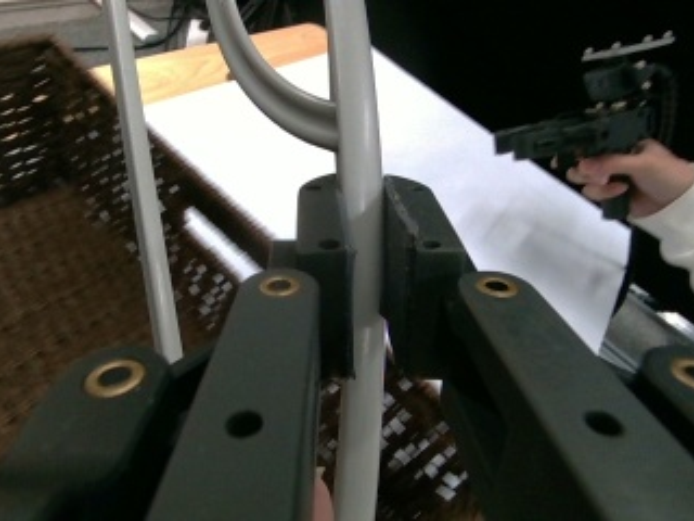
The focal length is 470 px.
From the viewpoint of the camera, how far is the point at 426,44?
1.241 metres

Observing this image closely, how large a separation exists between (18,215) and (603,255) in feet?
2.079

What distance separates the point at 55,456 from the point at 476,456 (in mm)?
59

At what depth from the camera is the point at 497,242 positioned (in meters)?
0.540

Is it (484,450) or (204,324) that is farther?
(204,324)

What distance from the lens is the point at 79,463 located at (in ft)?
0.160

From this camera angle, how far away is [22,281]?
304mm

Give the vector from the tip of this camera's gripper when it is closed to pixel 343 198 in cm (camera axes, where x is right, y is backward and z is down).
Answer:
(-0.3, 0.1, -0.9)

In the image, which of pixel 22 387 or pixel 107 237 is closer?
pixel 22 387

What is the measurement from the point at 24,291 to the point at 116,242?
0.070 m

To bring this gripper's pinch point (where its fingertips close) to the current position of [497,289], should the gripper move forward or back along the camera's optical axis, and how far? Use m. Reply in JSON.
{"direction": "back", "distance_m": 0.025}

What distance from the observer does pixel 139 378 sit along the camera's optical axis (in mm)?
61

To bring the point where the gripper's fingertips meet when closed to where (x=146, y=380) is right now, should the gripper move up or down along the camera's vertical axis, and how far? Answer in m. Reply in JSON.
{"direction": "down", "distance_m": 0.020}

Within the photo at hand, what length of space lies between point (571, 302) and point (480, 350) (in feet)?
1.649

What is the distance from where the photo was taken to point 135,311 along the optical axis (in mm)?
321

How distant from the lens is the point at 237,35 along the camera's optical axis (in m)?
0.133

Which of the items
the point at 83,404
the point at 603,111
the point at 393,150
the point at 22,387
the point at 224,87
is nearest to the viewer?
the point at 83,404

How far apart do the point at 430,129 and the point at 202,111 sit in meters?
0.313

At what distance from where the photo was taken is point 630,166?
442mm

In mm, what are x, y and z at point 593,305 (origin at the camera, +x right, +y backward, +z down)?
(275, -533, 50)

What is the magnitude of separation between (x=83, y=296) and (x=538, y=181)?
0.595 metres

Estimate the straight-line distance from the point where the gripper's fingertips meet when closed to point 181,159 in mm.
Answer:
196

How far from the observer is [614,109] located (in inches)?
17.64

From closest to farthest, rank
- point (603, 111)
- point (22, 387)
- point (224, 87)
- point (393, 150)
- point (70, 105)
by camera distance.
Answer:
point (22, 387)
point (70, 105)
point (603, 111)
point (224, 87)
point (393, 150)

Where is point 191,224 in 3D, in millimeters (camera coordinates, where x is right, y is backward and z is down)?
(-100, -301, -23)

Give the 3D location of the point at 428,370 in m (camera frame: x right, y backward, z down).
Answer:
(0.016, -0.093, 0.021)

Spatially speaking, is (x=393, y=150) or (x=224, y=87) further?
(x=393, y=150)
